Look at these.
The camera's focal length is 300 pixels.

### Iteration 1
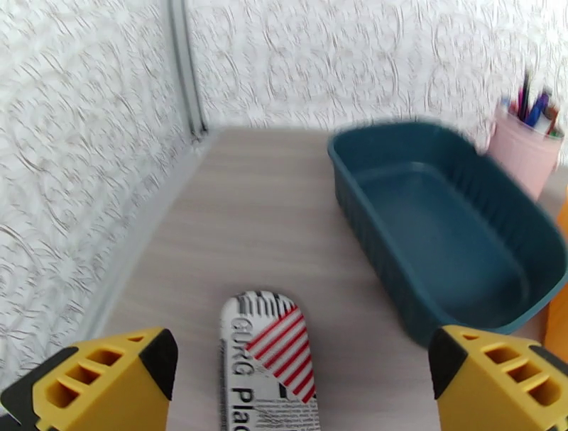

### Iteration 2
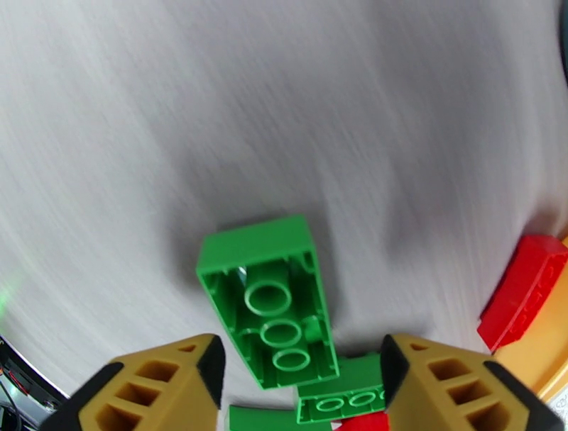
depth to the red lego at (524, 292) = 4.2 in.
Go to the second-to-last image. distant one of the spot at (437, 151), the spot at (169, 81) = The spot at (169, 81).
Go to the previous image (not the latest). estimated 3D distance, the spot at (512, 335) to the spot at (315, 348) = 6.8 in.
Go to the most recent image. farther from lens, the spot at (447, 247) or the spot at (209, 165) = The spot at (447, 247).
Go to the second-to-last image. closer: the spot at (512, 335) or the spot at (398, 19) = The spot at (512, 335).
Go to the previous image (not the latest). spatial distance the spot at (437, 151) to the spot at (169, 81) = 15.3 in.
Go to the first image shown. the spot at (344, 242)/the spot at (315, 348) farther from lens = The spot at (344, 242).
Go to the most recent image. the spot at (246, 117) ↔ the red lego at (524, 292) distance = 5.8 in.
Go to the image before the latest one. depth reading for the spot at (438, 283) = 9.1 in.
